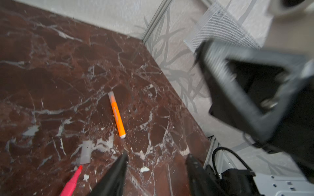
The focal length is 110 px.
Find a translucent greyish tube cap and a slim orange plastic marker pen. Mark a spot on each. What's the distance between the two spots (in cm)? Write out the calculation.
Translucent greyish tube cap: at (111, 96), depth ≈ 32.8 cm
Slim orange plastic marker pen: at (117, 117), depth ≈ 30.2 cm
Difference in the image plane ≈ 5.9 cm
Depth difference = 32.8 − 30.2 = 2.6 cm
Total distance = √(difference in the image plane² + depth difference²) = √(5.9² + 2.6²) = 6.4 cm
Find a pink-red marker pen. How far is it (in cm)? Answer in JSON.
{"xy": [73, 181], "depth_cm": 18.9}
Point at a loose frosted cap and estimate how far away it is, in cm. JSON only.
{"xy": [86, 153], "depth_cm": 22.8}
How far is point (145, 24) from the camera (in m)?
0.69
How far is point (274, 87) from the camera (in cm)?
8.5
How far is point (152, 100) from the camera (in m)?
0.46
